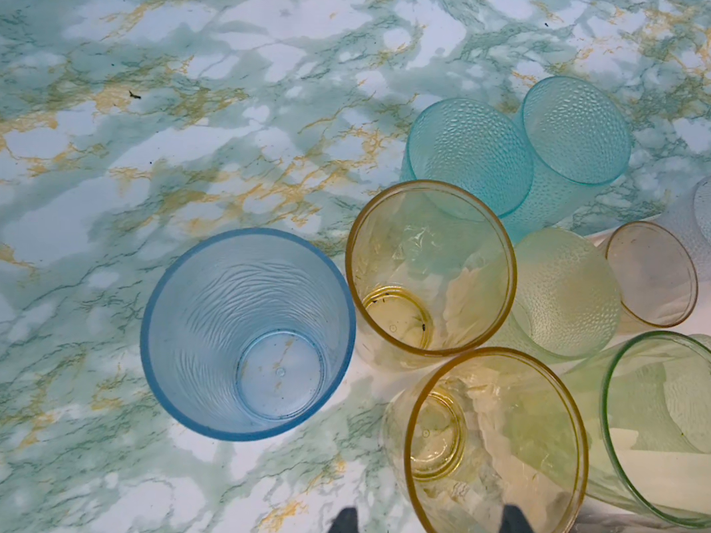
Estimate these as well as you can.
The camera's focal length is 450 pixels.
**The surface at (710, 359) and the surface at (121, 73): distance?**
About 44.8 cm apart.

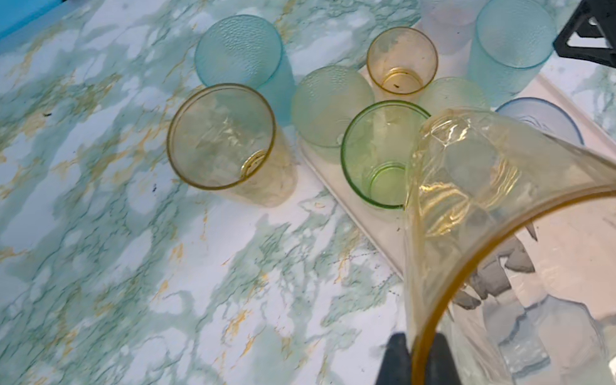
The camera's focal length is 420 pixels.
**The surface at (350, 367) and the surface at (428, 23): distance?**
About 33.2 cm apart.

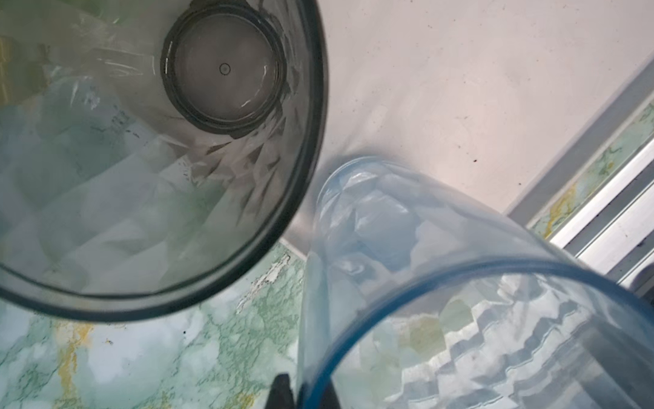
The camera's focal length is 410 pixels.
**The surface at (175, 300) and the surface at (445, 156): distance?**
About 17.1 cm apart.

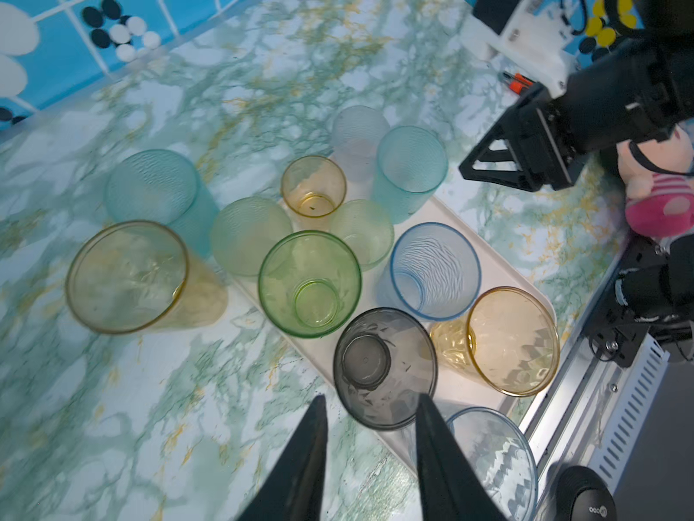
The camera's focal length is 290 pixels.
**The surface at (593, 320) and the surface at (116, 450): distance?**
About 58.8 cm apart.

